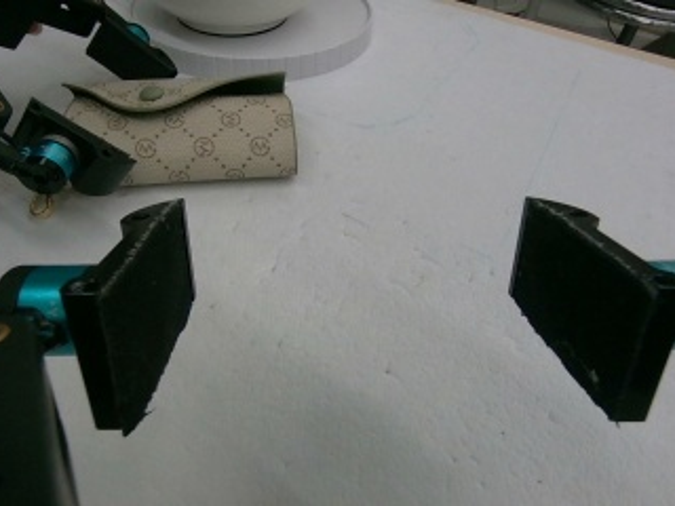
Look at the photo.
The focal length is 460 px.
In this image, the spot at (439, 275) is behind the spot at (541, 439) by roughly 4.1 cm.
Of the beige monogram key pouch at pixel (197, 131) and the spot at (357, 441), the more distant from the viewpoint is the beige monogram key pouch at pixel (197, 131).
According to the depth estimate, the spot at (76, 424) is 13.2 cm from the camera.
